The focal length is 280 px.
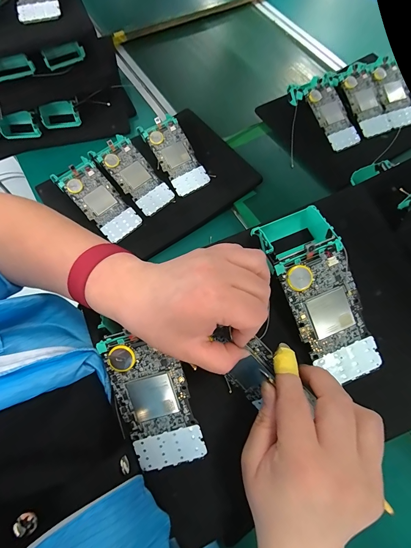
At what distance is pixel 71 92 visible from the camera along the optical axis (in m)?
0.525

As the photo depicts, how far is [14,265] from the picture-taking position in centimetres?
25.8

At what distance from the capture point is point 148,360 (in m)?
0.254

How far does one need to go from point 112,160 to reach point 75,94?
0.182 metres

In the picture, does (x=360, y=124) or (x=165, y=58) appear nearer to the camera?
(x=360, y=124)

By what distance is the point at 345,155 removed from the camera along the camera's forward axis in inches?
20.77

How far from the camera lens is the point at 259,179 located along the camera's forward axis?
19.39 inches

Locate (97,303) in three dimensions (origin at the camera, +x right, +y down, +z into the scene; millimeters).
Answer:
(-88, 24, 223)

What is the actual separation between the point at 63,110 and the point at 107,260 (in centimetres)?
47.9

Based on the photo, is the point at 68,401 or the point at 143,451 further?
the point at 143,451

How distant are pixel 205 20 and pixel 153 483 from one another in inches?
39.08

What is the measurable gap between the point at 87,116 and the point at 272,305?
1.777 feet

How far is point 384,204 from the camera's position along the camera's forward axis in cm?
37.2

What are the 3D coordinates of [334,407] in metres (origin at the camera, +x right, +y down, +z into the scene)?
(0.084, 0.087, 0.179)

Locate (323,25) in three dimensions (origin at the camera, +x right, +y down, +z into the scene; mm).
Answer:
(468, -983, 1089)

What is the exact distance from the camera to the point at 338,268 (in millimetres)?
265

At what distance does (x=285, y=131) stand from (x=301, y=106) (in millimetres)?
52

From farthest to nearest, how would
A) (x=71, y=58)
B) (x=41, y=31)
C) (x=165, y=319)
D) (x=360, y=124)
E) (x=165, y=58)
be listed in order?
(x=165, y=58)
(x=360, y=124)
(x=71, y=58)
(x=41, y=31)
(x=165, y=319)

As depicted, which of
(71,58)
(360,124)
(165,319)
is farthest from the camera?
(360,124)

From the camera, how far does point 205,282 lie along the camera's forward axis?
0.608 feet

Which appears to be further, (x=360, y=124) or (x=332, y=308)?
(x=360, y=124)

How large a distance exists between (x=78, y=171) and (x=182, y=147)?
186 millimetres

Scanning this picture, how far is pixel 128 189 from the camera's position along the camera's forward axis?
0.481 meters
